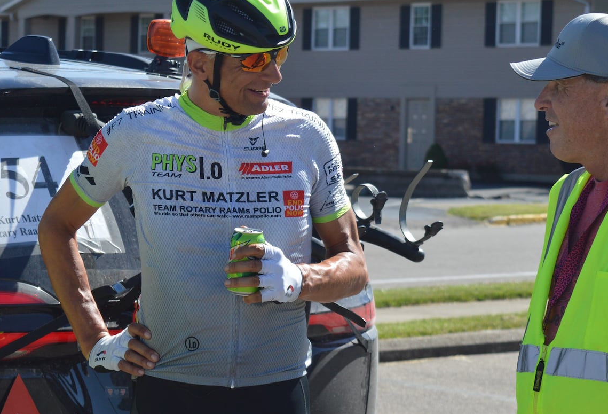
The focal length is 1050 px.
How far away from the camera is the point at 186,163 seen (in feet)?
9.24

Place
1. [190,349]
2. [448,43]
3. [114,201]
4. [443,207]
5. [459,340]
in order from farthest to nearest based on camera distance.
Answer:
1. [448,43]
2. [443,207]
3. [459,340]
4. [114,201]
5. [190,349]

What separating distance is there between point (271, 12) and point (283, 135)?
13.3 inches

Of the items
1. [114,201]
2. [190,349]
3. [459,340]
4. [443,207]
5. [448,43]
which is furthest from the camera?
[448,43]

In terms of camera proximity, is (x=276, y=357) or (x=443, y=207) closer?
(x=276, y=357)

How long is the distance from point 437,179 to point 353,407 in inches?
905

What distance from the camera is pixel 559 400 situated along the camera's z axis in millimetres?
2599

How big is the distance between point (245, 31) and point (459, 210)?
62.7ft

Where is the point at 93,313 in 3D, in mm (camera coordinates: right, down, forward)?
(-575, 292, 2880)

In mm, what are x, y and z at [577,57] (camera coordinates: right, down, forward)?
(710, -388, 2713)

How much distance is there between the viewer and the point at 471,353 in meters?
8.62

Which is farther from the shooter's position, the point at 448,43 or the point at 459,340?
the point at 448,43

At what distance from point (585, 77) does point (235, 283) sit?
105 cm

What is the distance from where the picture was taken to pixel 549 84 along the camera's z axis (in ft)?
9.23

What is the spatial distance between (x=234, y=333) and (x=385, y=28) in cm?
3434

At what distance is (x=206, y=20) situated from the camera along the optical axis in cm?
285

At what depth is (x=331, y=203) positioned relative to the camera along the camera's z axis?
9.75ft

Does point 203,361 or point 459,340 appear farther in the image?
point 459,340

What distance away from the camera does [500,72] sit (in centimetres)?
3383

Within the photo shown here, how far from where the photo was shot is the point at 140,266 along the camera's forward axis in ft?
10.8

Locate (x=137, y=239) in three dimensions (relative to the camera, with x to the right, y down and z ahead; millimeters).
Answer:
(-496, 96, 3145)

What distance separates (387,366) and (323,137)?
534 cm

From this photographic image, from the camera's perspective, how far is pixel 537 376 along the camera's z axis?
2675 millimetres
